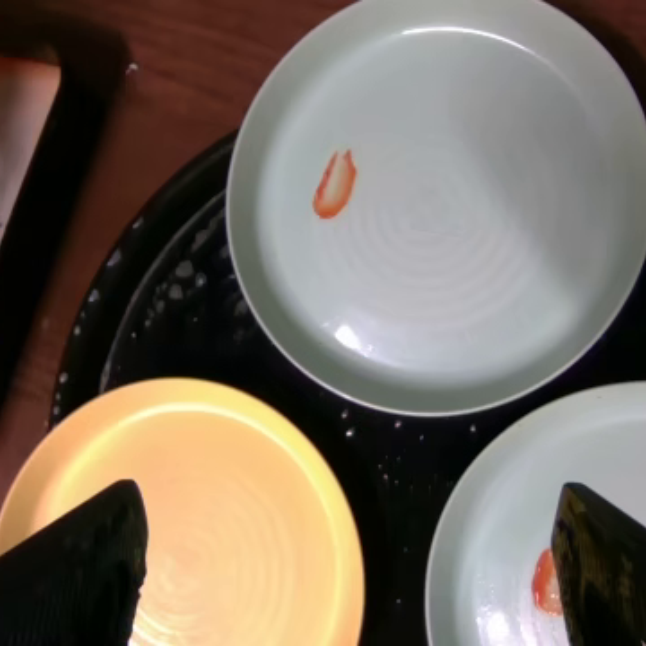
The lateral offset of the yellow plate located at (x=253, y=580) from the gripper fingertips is 44 millimeters to the left.
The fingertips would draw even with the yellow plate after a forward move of 130 millimeters.
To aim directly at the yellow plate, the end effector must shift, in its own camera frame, down.
